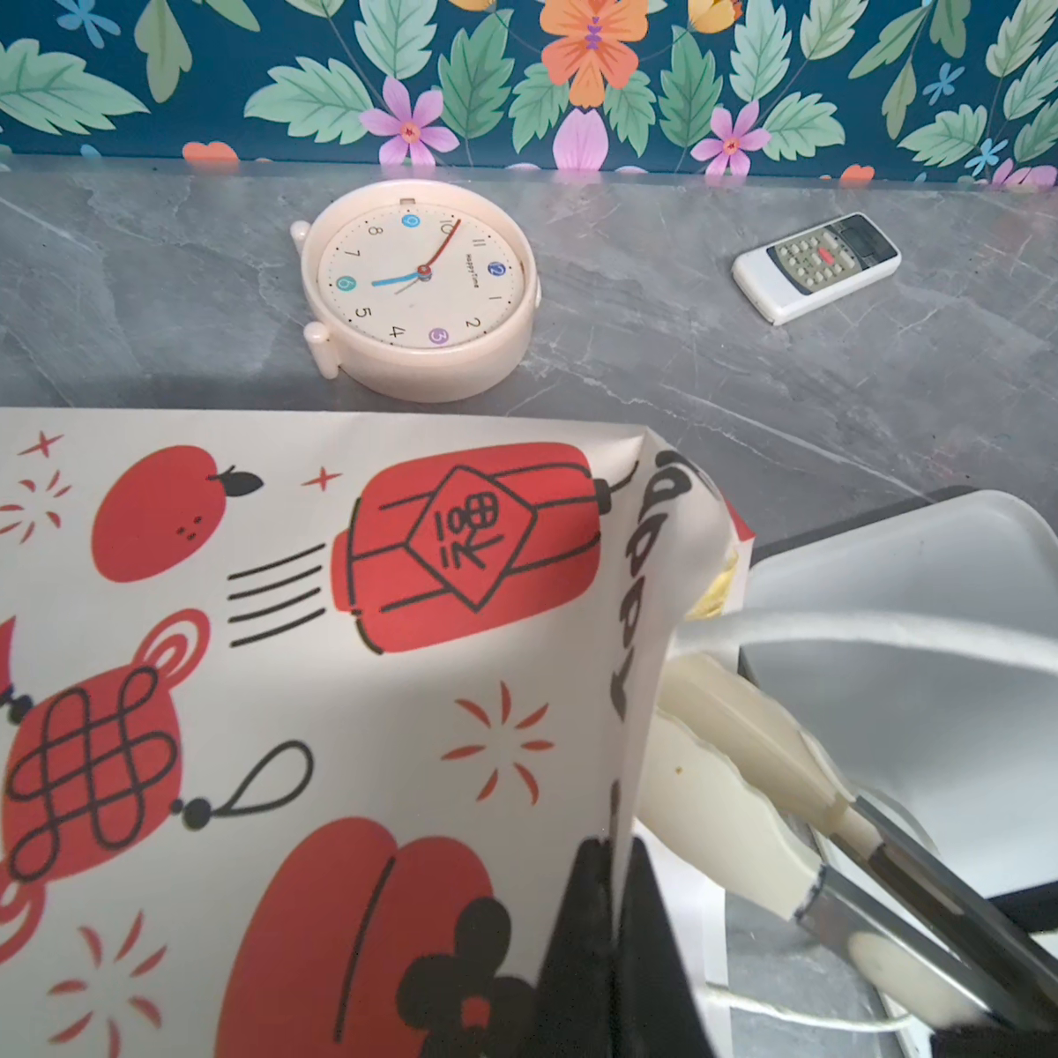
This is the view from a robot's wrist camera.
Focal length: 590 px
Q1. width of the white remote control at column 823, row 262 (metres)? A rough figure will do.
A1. 0.06m

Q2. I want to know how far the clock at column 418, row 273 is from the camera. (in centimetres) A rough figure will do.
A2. 33cm

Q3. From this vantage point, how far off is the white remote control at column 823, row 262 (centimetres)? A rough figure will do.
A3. 42cm

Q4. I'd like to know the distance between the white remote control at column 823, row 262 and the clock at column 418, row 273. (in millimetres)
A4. 274mm

